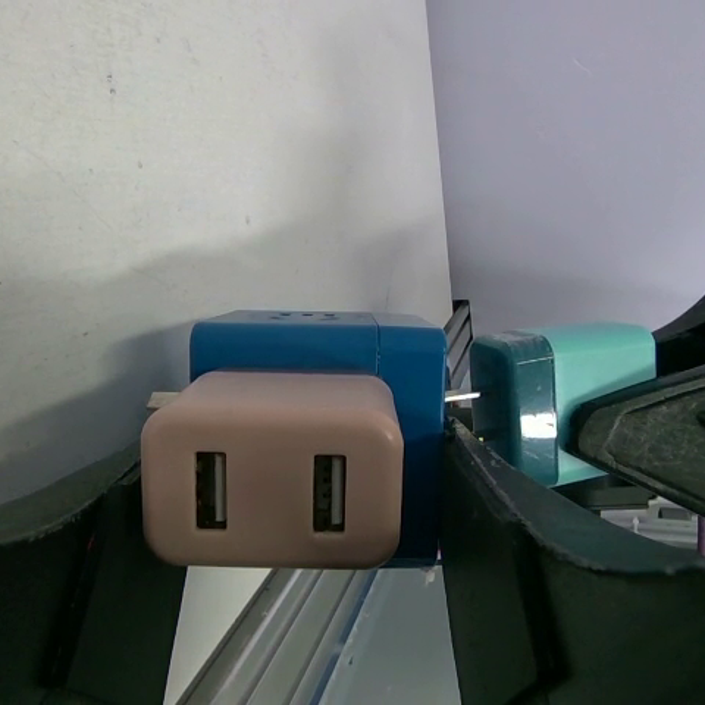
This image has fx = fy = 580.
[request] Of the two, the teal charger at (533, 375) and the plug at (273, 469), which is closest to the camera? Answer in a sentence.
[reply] Of the two, the teal charger at (533, 375) and the plug at (273, 469), the one nearest the camera is the plug.
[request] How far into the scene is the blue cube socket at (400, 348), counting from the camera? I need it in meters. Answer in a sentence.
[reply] The blue cube socket at (400, 348) is at a depth of 0.13 m.
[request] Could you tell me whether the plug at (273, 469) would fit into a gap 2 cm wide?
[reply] No.
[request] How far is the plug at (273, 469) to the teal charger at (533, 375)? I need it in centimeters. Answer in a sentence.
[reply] The plug at (273, 469) and the teal charger at (533, 375) are 8 cm apart.
